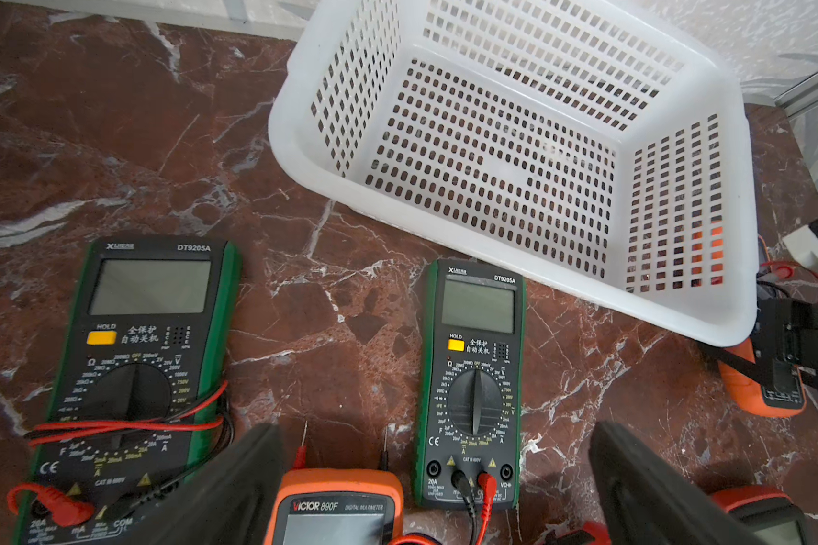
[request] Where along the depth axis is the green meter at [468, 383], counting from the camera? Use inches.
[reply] 9.7 in
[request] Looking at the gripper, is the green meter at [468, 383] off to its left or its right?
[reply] right
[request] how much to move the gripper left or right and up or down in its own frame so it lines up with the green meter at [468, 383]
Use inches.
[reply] right by 1.0 in, then down by 4.1 in
